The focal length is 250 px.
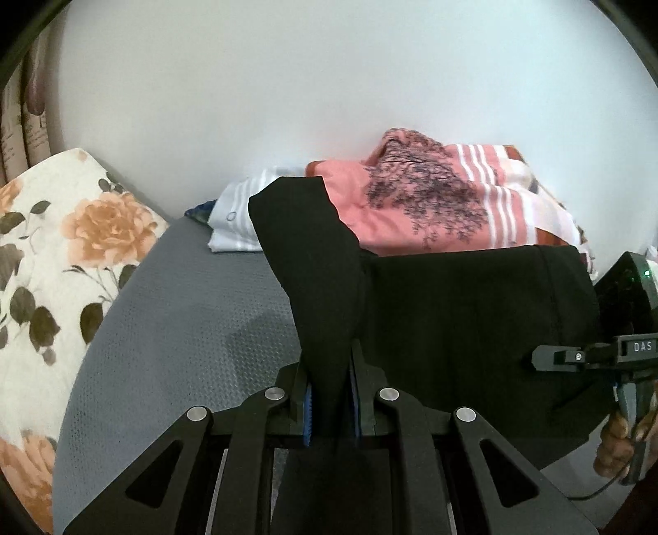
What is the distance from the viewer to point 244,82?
0.301 m

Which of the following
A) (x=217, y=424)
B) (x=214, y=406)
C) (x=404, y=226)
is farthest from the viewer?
(x=404, y=226)

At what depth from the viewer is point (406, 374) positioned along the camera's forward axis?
0.158 meters

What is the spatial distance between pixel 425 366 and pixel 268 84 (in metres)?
0.433

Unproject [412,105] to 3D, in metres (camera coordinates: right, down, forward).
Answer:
(0.137, -0.287, 0.333)

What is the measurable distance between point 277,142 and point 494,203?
14.09 inches

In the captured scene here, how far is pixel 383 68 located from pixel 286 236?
36.7 centimetres

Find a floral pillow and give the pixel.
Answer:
[61, 255]

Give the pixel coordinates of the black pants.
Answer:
[452, 321]

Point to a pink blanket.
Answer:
(432, 197)

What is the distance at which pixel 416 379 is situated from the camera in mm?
156

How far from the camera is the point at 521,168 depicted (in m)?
0.325

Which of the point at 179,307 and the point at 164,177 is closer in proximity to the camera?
the point at 179,307

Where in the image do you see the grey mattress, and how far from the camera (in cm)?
(172, 329), 23.1 cm

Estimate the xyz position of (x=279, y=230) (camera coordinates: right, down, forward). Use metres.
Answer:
(-0.026, -0.025, 0.129)

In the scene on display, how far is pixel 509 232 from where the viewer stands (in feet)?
0.950

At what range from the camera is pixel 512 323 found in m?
0.146

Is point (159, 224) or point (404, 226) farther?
point (159, 224)

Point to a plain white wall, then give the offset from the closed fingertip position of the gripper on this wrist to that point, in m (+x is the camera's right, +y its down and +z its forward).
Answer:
(329, 82), offset (0.000, -0.344, 0.181)

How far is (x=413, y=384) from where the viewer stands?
0.155 m

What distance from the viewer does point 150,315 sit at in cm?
23.8

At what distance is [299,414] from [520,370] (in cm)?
16.2
